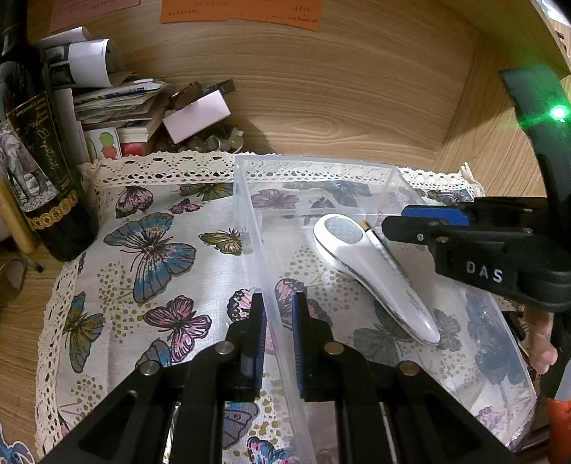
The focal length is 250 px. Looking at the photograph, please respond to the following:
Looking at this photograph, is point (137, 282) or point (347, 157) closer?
point (137, 282)

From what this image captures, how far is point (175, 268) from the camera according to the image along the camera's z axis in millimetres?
186

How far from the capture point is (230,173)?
25.8cm

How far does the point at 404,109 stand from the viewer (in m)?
0.353

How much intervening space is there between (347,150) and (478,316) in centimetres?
32.2

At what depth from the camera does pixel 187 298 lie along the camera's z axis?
0.560 feet

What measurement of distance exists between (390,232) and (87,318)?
0.245 metres

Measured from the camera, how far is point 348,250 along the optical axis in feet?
0.626

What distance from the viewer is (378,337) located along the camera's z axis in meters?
0.172

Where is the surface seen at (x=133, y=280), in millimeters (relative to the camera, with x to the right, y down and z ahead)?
(-124, 39, 171)

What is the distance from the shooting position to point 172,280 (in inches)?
7.04

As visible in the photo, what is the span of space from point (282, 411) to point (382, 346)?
92 mm

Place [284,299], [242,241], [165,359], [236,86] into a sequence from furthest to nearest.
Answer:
[236,86], [242,241], [284,299], [165,359]

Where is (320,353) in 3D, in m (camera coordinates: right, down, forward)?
(0.012, 0.042, 0.077)

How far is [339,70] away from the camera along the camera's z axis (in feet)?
0.962

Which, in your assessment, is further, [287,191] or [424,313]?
[287,191]

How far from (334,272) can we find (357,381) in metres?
0.153

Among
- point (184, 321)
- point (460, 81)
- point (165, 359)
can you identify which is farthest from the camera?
point (460, 81)

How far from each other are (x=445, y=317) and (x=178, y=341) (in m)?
0.236

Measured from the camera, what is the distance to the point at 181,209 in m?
0.230

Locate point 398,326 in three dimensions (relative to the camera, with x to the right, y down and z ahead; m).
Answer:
(0.096, 0.079, 0.181)

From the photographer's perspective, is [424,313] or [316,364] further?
[424,313]

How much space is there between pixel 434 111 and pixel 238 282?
1.480ft
